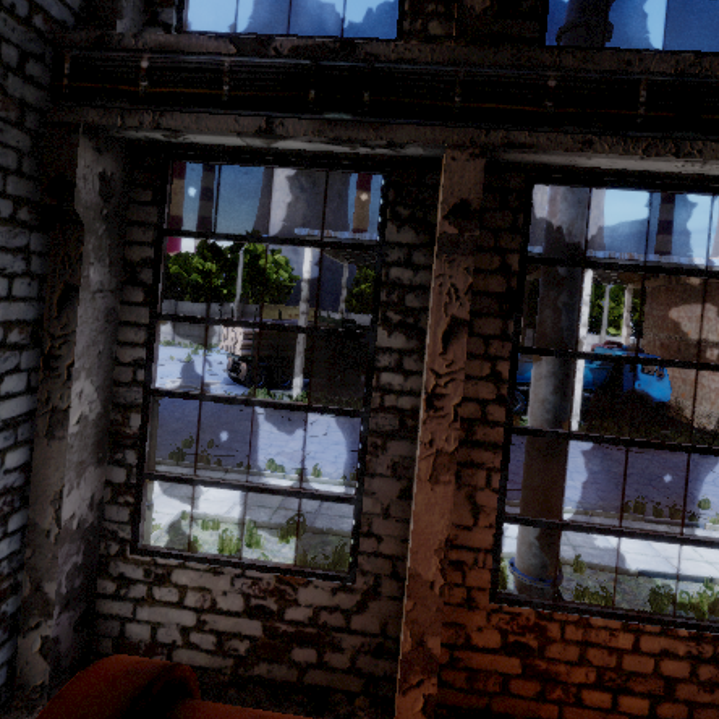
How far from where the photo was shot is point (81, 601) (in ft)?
22.2

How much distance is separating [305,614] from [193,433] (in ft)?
43.5

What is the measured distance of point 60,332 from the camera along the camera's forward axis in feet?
19.3

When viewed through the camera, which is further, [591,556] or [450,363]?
[591,556]

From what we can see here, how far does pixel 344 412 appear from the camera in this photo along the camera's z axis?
6471 millimetres

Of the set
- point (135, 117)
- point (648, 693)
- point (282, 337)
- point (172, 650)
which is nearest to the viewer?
point (135, 117)

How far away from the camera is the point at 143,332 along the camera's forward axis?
21.7 feet

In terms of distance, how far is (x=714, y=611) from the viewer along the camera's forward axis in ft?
32.8

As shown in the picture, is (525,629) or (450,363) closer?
(450,363)

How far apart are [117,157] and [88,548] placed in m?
4.79

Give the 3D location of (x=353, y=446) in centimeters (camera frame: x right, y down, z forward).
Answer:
(-19, 300, 1898)

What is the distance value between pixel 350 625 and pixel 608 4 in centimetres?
878

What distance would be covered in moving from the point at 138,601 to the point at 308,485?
26.3ft

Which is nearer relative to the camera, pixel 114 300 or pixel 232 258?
pixel 114 300

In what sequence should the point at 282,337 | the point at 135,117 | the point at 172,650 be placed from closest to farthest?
the point at 135,117 → the point at 172,650 → the point at 282,337

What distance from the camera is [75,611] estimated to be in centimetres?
666

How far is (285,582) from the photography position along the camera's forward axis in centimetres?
676

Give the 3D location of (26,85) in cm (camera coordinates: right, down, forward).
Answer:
(-341, -282, 509)

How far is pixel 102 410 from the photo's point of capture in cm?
660

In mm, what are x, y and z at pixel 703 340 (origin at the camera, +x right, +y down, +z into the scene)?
(18243, -1080, 27175)

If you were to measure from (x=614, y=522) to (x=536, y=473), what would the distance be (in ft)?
27.6

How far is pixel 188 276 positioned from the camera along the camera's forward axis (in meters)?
47.9

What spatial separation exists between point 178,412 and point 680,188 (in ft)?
65.3
